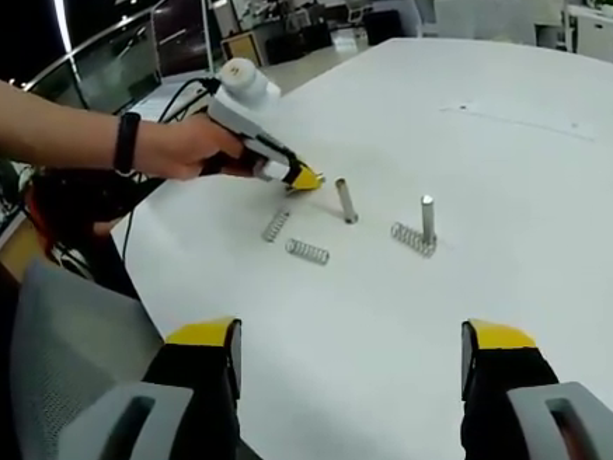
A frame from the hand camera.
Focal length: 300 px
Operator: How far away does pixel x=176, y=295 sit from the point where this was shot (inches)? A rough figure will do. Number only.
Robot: 14
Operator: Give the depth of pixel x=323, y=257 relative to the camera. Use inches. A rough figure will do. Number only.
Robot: 13
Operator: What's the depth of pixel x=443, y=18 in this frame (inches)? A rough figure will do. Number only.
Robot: 36
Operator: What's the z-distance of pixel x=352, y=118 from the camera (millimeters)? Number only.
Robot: 541
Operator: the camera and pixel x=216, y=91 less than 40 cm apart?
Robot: Yes.
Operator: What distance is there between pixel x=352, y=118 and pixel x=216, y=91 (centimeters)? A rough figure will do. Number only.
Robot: 32
